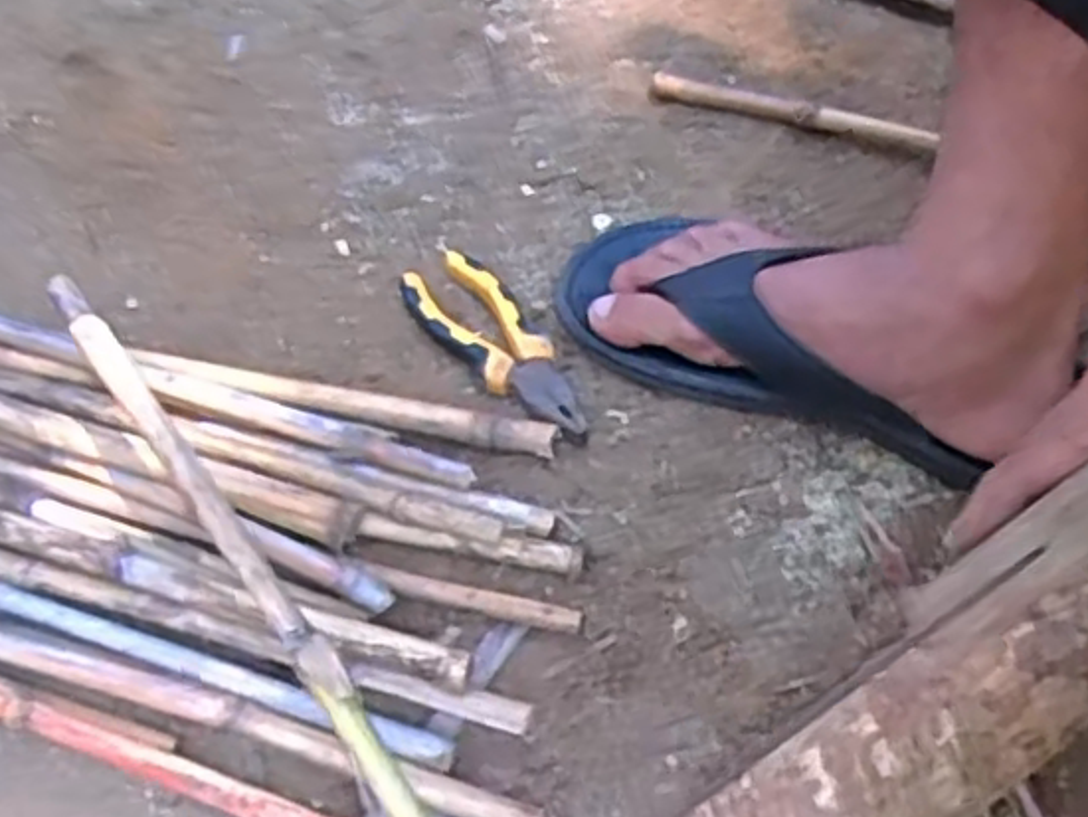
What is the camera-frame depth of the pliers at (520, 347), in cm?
63.2
